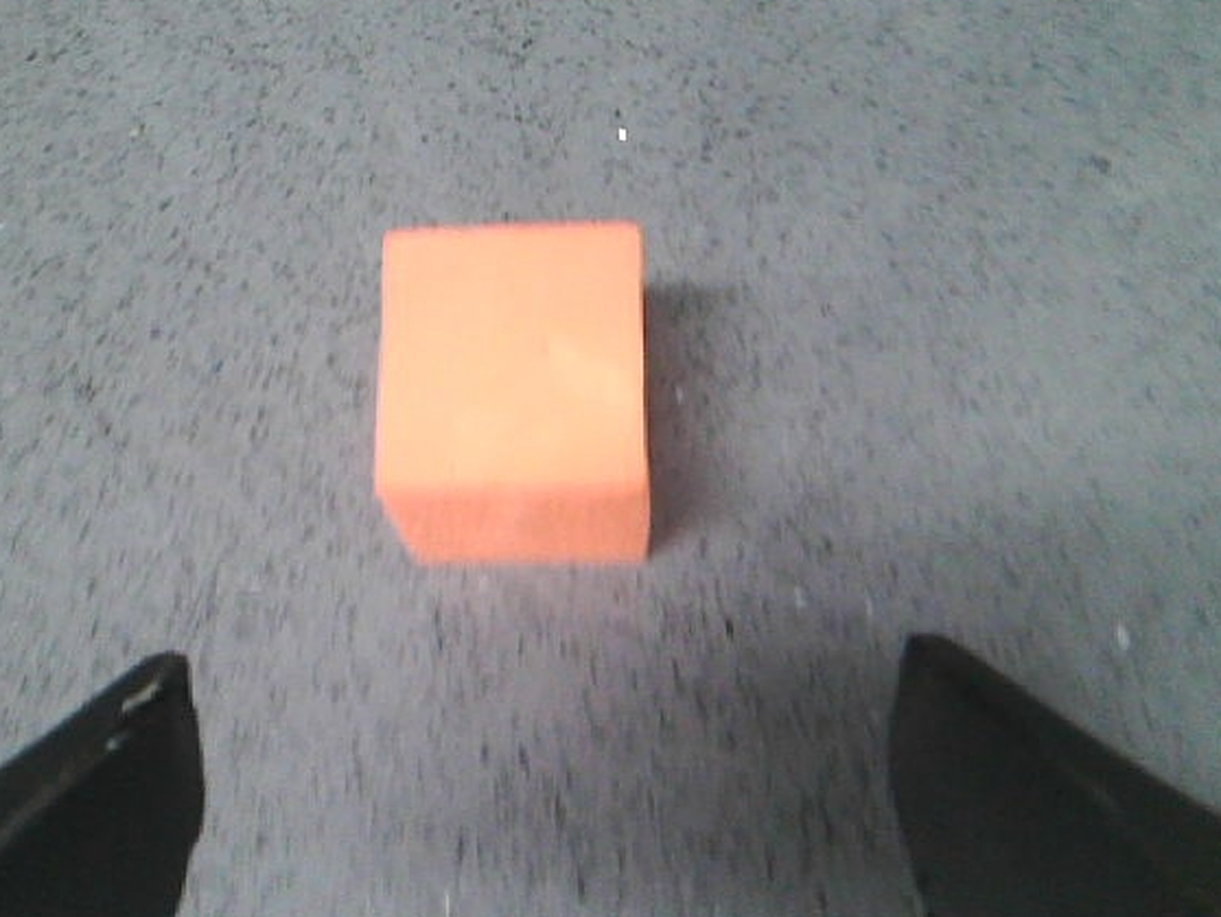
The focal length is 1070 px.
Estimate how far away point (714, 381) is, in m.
0.297
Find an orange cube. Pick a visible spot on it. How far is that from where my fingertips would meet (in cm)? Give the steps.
Where the fingertips would meet: at (569, 727), depth ≈ 11.7 cm
Orange cube: at (513, 370), depth ≈ 23.4 cm
Ahead = object depth - fingertip depth = 23.4 - 11.7 = 11.7 cm
Right of the fingertips ≈ -0.9 cm
Down from the fingertips ≈ -4.5 cm
Straight-line distance = sqrt(ahead^2 + right^2 + down^2) = sqrt(11.7^2 + (-0.9)^2 + (-4.5)^2) = 12.6 cm
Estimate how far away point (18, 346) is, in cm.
31.1
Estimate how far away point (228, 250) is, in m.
0.321
